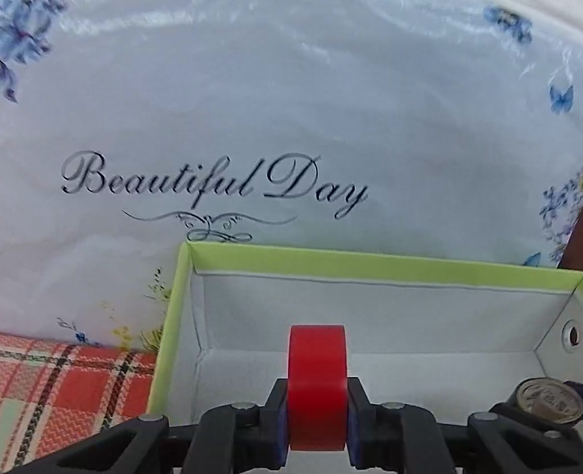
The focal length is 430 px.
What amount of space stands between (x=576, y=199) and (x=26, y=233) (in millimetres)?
353

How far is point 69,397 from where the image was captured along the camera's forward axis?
0.763 ft

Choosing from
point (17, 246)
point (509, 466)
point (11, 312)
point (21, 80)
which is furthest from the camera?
point (11, 312)

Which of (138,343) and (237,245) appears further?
(138,343)

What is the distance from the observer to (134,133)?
0.204 m

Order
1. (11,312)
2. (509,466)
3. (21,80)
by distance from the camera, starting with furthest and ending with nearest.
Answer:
(11,312), (21,80), (509,466)

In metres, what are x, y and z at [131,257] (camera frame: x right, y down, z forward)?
(-0.098, 0.011, 0.245)

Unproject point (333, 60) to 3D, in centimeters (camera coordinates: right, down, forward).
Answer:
(1.9, -8.5, 18.9)

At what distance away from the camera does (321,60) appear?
0.190 metres

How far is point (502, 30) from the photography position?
179 mm

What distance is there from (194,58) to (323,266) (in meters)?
0.132

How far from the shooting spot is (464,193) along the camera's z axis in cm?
22.8

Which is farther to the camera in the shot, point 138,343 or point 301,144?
point 138,343

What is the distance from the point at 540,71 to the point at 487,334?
0.187 meters

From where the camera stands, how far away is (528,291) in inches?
10.01

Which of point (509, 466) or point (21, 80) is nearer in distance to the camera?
point (509, 466)

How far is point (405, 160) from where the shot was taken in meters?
0.217

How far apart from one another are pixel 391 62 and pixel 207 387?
0.217 m

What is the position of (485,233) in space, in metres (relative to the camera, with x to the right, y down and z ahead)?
(0.119, -0.004, 0.242)

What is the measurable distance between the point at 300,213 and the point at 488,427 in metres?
0.165

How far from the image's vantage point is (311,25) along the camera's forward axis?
0.181 metres

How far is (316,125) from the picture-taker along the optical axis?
207 millimetres

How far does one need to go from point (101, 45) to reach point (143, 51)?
0.075ft
